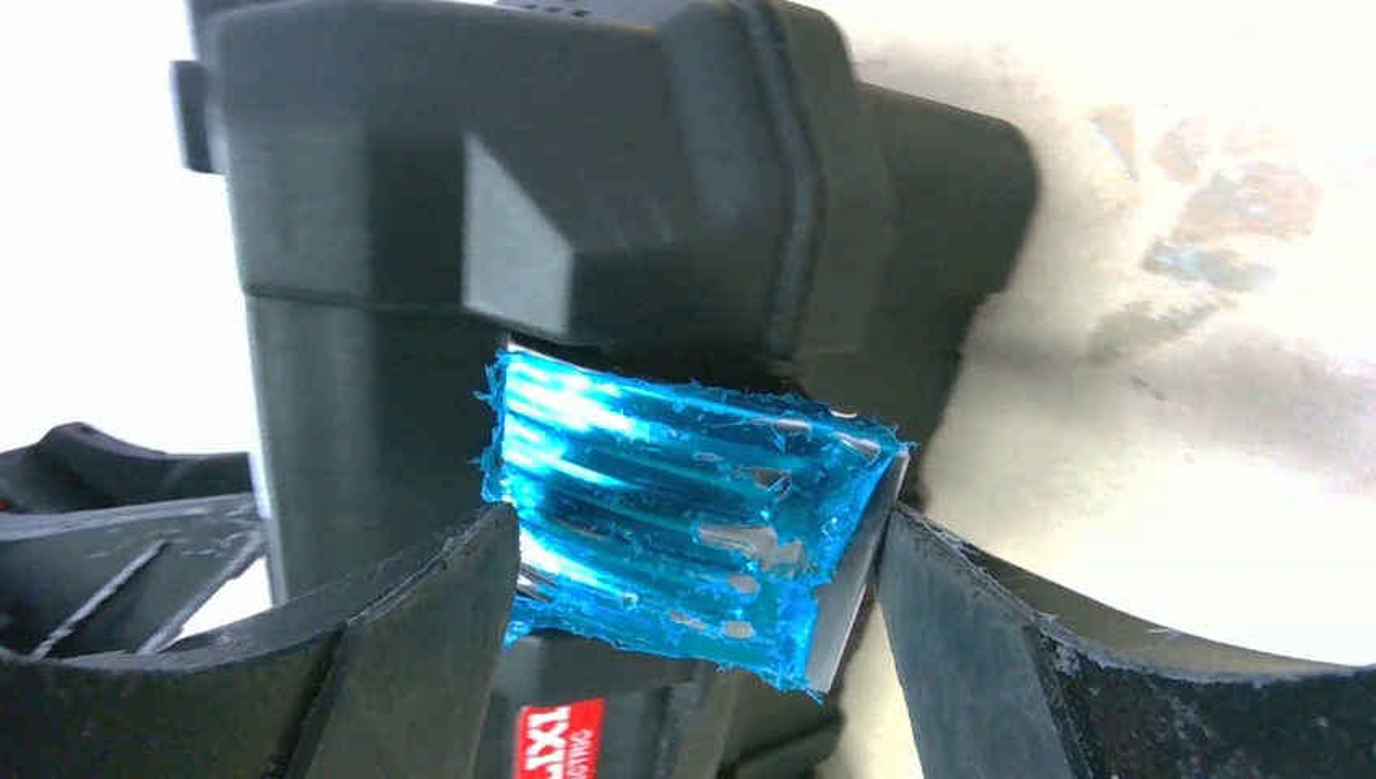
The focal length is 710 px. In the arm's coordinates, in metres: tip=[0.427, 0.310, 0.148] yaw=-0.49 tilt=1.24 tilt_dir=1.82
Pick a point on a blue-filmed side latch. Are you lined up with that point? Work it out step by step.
Blue-filmed side latch: at (682, 505)
Going straight down, the gripper lands at: (691, 524)
Offset right in the image ≈ 0.011 m
Offset up in the image ≈ 0.006 m
Image right, in the arm's axes = (cos(yaw), sin(yaw)) = (cos(-0.49), sin(-0.49)) = (0.882, -0.471)
Image up, in the arm's axes = (-sin(yaw), cos(yaw)) = (0.471, 0.882)
Move = offset right × image right + offset up × image up = 0.011 × (0.882, -0.471) + 0.006 × (0.471, 0.882) = (0.013, 0.000) m
Target = tip + move = (0.427, 0.310) + (0.013, 0.000) = (0.440, 0.310) m
Length of the move = √(0.013² + 0.000²) = 0.013 m
Lined up (within 0.02 m)? 0.013 < 0.02, so yes
